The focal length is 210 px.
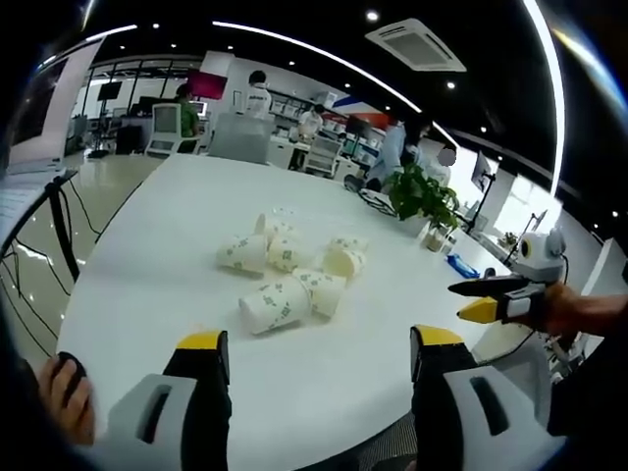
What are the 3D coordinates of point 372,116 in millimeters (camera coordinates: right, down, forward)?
(1593, -3518, 5269)

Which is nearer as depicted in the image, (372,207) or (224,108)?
(372,207)

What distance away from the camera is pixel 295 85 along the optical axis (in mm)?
4219

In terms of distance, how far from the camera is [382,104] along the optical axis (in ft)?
16.346

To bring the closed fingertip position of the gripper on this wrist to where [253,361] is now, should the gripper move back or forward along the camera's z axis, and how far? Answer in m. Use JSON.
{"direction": "forward", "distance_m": 0.094}

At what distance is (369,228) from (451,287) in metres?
0.519

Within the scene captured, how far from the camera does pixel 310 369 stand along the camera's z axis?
9.30 inches

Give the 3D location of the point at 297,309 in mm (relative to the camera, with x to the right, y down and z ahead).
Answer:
(-28, 100, 266)

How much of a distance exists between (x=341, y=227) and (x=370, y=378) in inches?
20.09

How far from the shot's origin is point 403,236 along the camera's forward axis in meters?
0.838

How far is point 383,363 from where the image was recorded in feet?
0.896

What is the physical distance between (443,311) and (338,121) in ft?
18.309

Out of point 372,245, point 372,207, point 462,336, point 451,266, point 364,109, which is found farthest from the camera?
point 364,109

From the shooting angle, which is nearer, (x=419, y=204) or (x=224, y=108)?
(x=419, y=204)

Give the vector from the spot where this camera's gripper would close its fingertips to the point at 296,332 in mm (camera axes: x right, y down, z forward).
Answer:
(-30, 94, 161)

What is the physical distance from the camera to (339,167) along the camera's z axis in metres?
3.277

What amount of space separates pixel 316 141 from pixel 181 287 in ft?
10.046

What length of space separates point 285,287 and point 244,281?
0.106 meters

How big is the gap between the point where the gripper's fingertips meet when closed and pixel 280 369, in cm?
16.3

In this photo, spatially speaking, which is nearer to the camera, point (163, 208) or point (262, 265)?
point (262, 265)

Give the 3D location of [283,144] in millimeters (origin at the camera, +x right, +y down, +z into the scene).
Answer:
(-498, -1273, 2696)

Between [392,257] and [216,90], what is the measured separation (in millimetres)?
3010

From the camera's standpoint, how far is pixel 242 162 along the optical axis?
103.6cm

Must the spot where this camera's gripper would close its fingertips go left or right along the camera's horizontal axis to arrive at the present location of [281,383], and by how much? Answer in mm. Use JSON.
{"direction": "left", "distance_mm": 43}

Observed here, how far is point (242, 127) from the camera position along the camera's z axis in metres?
1.349

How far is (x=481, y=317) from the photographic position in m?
0.174

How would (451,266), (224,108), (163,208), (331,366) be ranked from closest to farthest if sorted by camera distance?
(331,366)
(163,208)
(451,266)
(224,108)
